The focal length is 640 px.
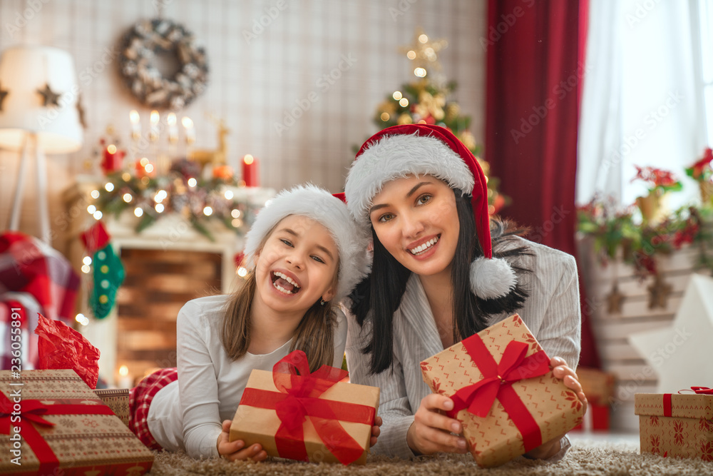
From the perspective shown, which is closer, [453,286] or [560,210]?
[453,286]

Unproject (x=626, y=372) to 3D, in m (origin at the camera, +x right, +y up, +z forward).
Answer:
(1.52, -0.76, 3.61)

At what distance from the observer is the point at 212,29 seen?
4.69 metres

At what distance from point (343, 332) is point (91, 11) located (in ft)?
12.5

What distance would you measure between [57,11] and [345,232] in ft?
12.3

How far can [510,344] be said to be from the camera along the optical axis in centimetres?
120

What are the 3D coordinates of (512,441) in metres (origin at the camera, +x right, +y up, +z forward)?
(0.28, -0.36, 1.14)

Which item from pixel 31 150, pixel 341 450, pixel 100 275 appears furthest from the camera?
pixel 31 150

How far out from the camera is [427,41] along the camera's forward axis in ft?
14.9

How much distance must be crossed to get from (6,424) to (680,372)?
8.85 feet

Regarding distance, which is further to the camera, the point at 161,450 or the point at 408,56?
the point at 408,56

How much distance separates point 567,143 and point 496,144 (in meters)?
0.90

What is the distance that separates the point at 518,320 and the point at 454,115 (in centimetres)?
304

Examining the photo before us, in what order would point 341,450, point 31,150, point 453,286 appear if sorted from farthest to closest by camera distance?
point 31,150
point 453,286
point 341,450

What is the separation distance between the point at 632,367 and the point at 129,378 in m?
2.95

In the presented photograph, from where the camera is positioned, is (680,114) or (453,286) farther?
(680,114)

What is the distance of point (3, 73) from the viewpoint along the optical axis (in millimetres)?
3648

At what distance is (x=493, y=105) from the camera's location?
5047mm

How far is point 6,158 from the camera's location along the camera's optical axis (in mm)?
4137

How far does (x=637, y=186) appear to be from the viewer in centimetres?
376

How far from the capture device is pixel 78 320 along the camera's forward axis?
3639 millimetres

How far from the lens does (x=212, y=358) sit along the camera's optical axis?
4.91 ft

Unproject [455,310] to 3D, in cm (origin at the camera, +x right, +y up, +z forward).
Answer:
(24, -17, 153)
